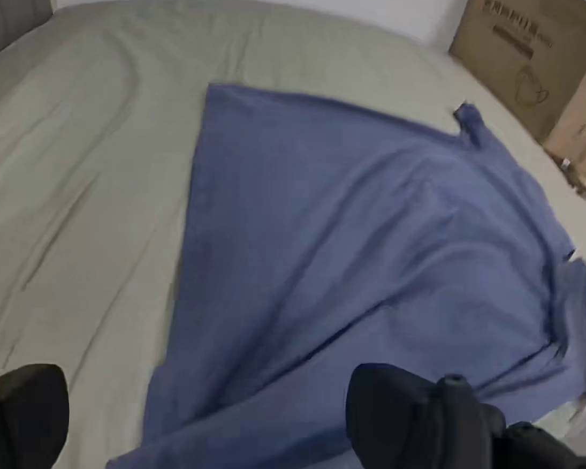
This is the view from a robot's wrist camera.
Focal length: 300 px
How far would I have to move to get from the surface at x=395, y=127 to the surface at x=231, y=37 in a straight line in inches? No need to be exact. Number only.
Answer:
15
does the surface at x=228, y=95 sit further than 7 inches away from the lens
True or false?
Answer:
True.
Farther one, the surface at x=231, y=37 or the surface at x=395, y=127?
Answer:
surface at x=231, y=37
